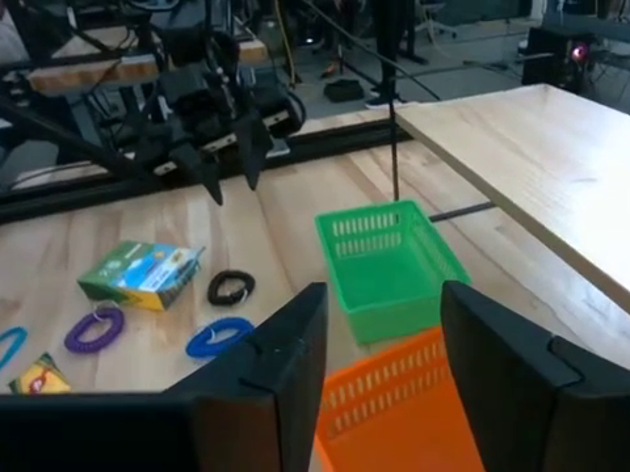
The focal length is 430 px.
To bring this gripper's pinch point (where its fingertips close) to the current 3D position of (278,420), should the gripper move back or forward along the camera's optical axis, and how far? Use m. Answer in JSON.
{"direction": "back", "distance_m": 0.046}

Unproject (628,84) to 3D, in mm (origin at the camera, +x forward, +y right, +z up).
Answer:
(2988, 2356, 1144)

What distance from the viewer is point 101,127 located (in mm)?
1614

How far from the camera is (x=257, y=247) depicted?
52.3 cm

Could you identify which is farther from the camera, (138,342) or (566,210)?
(138,342)

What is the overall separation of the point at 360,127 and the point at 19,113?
501 mm

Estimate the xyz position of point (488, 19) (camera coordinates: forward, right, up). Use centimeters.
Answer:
(437.7, 185.6, 232.0)

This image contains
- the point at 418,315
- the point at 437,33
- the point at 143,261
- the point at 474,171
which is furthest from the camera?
the point at 437,33

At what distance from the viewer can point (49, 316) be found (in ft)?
1.517

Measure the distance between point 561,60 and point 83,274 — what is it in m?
3.530

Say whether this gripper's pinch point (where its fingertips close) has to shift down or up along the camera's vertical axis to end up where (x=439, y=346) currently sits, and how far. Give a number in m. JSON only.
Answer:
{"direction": "down", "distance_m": 0.065}

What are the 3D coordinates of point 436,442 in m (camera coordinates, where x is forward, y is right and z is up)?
(0.294, 0.086, -0.146)

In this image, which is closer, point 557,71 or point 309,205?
point 309,205

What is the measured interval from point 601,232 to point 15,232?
690mm

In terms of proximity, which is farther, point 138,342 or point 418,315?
point 138,342

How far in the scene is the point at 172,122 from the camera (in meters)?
0.490

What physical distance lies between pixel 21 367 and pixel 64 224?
264 millimetres

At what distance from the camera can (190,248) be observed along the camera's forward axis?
1.760ft

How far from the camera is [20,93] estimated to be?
58.91 inches

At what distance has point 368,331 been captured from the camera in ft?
1.197

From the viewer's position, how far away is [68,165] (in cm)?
77.5

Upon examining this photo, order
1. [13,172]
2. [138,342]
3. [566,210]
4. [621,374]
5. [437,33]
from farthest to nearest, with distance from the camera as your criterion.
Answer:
[437,33] > [13,172] > [138,342] > [566,210] > [621,374]

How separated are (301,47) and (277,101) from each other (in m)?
4.119

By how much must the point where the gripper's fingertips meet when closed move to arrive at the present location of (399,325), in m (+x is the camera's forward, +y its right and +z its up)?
(0.259, 0.054, -0.060)

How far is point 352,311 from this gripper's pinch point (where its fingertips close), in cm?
23.5

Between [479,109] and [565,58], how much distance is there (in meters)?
3.240

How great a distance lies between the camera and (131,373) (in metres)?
0.388
